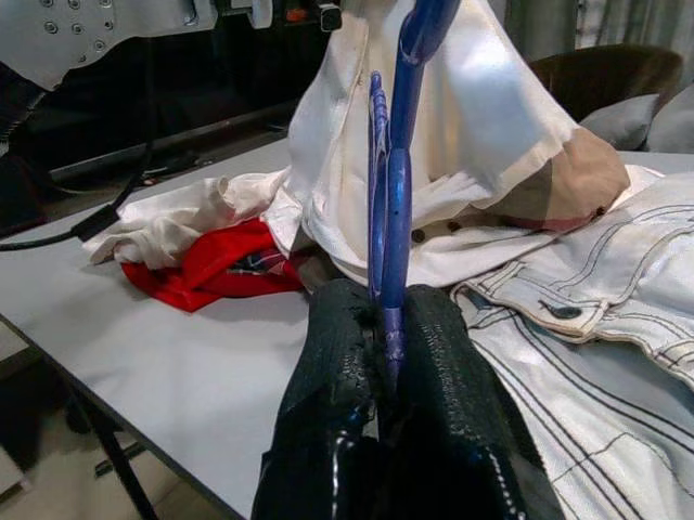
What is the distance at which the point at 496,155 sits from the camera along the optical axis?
300 mm

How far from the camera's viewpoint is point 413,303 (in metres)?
0.081

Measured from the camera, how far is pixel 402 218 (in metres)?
0.088

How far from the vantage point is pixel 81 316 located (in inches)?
14.99

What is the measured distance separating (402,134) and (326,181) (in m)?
0.226

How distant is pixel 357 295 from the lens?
0.085m

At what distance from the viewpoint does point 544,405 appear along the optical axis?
216mm

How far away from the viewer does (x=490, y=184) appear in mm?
309

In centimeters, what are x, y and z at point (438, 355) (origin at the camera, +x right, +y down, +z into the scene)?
(1.4, 1.5, 6.7)

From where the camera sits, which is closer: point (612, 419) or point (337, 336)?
point (337, 336)

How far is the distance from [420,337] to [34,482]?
133.9 cm

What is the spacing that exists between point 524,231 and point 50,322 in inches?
15.89

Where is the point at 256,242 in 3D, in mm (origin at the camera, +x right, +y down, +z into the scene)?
(-82, -14, 399)

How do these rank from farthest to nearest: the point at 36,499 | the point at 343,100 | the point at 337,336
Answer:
the point at 36,499, the point at 343,100, the point at 337,336

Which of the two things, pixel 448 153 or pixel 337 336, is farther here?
pixel 448 153

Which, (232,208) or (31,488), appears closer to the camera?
(232,208)

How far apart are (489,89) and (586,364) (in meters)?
0.183

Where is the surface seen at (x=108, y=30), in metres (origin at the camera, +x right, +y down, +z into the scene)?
(-0.129, -0.123, 0.238)

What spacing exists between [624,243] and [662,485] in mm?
172

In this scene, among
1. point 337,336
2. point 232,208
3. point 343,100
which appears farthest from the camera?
point 232,208

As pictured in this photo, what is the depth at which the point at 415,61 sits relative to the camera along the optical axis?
7.7cm

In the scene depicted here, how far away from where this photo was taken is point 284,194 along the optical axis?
15.97 inches

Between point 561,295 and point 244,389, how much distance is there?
217 millimetres
